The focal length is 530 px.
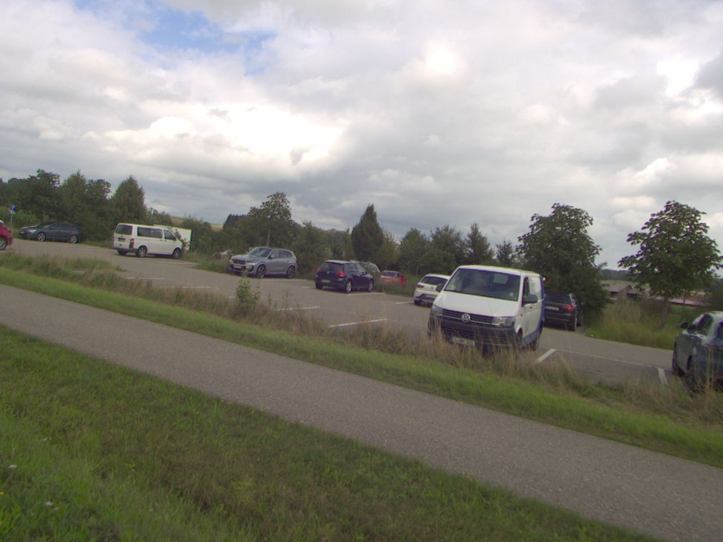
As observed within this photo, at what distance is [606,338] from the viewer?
66.1 ft

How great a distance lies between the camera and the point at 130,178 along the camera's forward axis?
192 ft

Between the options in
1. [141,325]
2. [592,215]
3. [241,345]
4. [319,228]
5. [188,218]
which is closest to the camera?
[241,345]

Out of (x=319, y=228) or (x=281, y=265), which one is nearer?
(x=281, y=265)

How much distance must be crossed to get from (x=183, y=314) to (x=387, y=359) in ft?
15.7

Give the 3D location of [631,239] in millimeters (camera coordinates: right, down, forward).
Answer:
(10637, -1224, 21751)

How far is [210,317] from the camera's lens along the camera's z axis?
1208 cm

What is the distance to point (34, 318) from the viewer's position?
918 centimetres

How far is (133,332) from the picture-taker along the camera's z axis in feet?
29.7

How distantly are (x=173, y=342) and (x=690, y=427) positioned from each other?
7.91 m

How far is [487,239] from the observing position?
5356 centimetres

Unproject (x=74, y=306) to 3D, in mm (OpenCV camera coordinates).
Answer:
(-6002, 716, 10855)

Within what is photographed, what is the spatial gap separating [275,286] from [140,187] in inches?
1668

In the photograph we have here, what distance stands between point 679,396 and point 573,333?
11.4 metres

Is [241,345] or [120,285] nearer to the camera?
[241,345]

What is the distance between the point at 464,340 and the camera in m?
11.0

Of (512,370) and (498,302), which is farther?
(498,302)

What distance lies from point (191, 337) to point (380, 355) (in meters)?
3.43

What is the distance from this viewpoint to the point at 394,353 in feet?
36.7

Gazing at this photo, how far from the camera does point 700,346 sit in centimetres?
1035

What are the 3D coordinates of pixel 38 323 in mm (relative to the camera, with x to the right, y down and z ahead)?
(-5500, 857, 8808)

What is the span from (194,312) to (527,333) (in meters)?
7.70

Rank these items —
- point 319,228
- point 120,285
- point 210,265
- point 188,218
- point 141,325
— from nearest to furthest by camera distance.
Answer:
1. point 141,325
2. point 120,285
3. point 210,265
4. point 319,228
5. point 188,218
